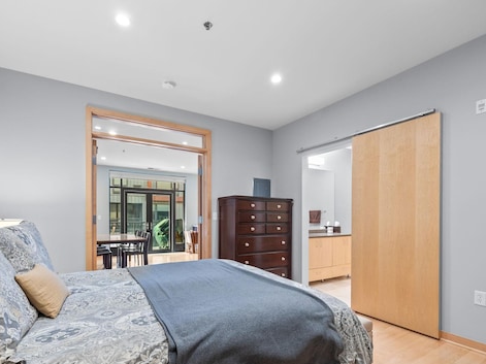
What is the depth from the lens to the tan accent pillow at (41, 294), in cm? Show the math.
Edges: (25, 271), (56, 317)
Physical size across the view ≈ 26.4 cm
Size in pixels = √((56 − 25)² + (317 − 271)²) = 55 px
Focal length ≈ 270 px
Depth = focal length × physical size / size in pixels = 270 × 26.4 / 55 = 129.6 cm
